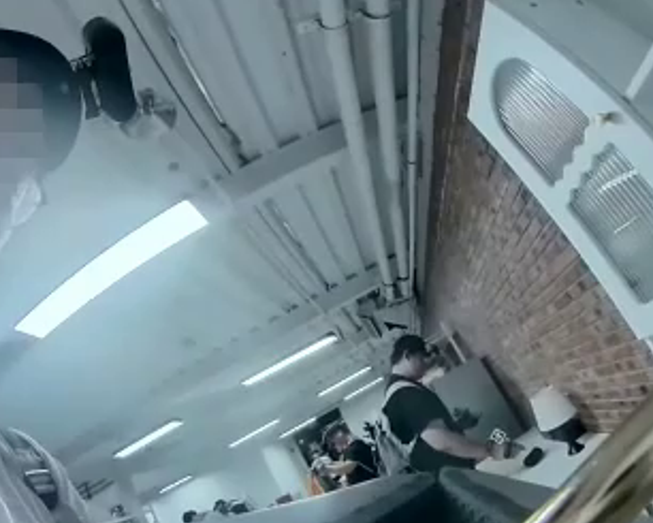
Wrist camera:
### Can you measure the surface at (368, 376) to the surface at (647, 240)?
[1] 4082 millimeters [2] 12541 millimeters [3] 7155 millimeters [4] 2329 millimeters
[1] 4082 millimeters

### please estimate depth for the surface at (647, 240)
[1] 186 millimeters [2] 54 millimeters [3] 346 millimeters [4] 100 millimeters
[3] 346 millimeters

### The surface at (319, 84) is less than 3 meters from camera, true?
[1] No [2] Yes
[2] Yes

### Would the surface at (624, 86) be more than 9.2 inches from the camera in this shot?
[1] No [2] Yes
[2] Yes

